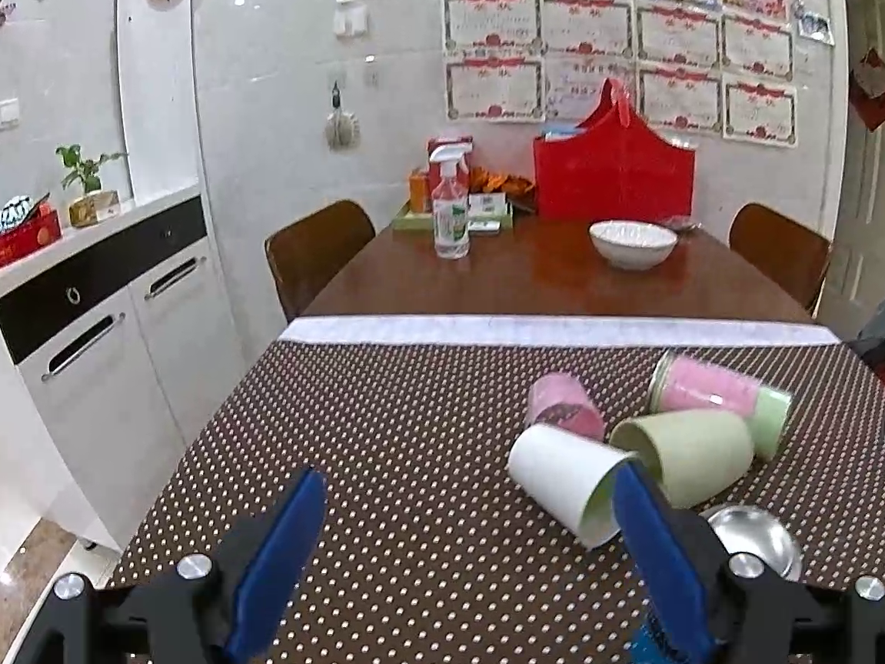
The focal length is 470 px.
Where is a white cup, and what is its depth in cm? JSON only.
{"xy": [563, 469], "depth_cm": 31.9}
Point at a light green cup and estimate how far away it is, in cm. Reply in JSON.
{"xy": [700, 452], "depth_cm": 31.1}
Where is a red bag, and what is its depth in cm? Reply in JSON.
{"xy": [614, 171], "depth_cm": 110.1}
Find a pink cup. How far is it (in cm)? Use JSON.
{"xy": [559, 400], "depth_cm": 38.1}
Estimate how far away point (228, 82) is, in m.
1.223
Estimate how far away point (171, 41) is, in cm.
111.7
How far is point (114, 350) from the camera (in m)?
1.016
